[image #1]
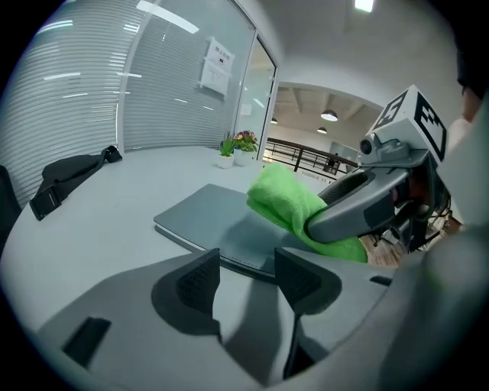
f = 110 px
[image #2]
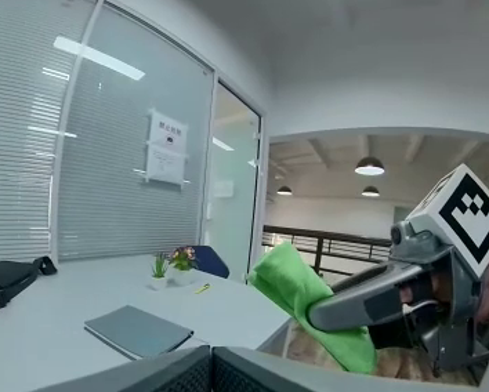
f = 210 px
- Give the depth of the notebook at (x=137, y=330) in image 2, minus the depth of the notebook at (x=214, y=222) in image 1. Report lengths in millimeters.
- 194 millimetres
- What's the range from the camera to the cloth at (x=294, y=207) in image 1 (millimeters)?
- about 88 millimetres
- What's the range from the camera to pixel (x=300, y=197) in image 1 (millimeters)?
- about 90 millimetres
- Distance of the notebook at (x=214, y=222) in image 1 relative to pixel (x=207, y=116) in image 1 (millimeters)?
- about 1042 millimetres
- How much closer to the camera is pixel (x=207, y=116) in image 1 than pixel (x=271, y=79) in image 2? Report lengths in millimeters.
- 2013 millimetres
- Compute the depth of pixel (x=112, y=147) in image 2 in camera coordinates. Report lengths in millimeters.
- about 1052 millimetres
